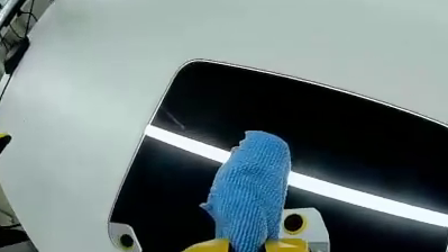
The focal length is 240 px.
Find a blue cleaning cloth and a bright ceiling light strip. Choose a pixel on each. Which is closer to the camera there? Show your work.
Blue cleaning cloth: pixel (247, 195), depth ≈ 10.2 cm
Bright ceiling light strip: pixel (347, 195), depth ≈ 12.4 cm
Comparison: 10.2 < 12.4
Closer to the camera: blue cleaning cloth
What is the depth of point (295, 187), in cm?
13.4
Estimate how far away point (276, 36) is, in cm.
18.3
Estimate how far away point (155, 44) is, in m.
0.22
